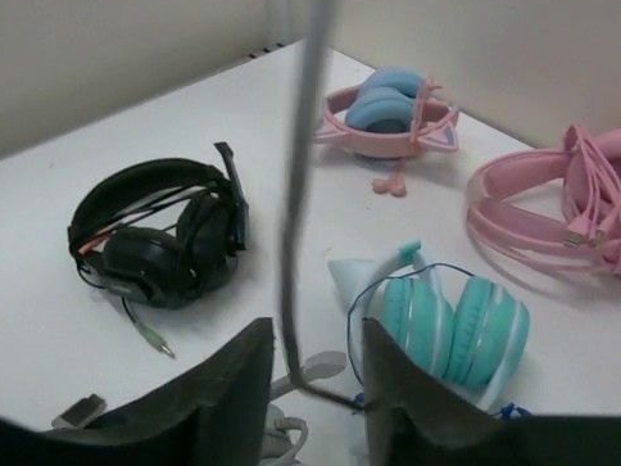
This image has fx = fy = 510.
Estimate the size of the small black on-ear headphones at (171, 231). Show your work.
True size: about 15.9 cm
Edge pixels: (74, 259), (248, 210)
Size in the image = sqrt((248 - 74)^2 + (259 - 210)^2) = 181 px
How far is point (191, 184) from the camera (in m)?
0.54
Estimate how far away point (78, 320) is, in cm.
44.3
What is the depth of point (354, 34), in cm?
75.7
